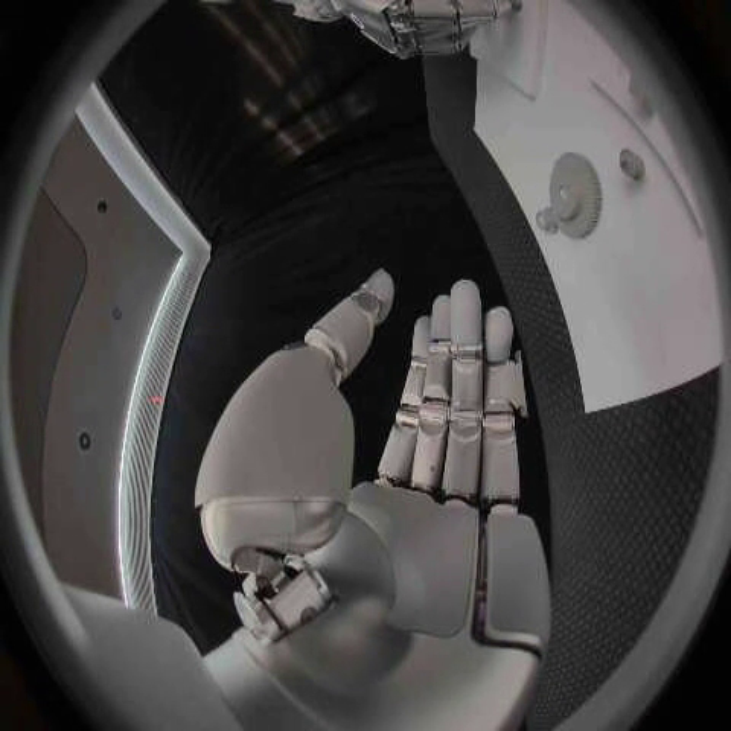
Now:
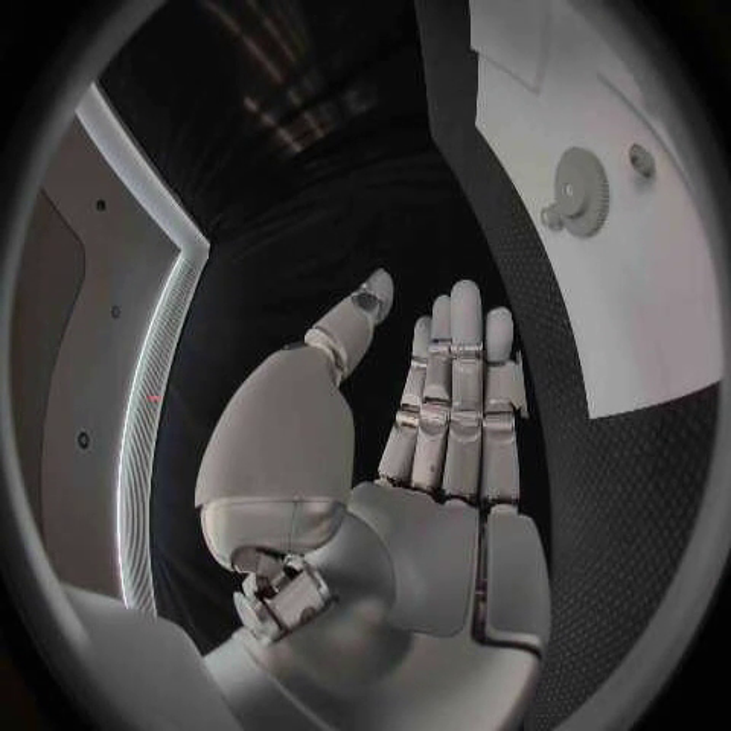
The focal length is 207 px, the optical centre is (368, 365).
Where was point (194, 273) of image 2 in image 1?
[195, 275]
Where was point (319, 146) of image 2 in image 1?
[319, 150]
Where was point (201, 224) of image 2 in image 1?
[202, 226]
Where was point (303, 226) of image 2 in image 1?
[304, 228]
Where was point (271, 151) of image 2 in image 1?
[272, 154]
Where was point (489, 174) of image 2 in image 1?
[487, 177]
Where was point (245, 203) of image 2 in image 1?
[246, 205]
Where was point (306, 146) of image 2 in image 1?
[307, 150]
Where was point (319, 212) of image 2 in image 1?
[319, 215]
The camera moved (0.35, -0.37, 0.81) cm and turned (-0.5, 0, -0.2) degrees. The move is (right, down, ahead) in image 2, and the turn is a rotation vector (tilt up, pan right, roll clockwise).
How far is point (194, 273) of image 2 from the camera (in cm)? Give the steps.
In image 1: (195, 275)
Lens distortion: too large to triangulate
Estimated depth ≈ 127.4 cm
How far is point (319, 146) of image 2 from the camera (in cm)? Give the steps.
In image 1: (319, 150)
Lens distortion: too large to triangulate
Estimated depth ≈ 104.5 cm
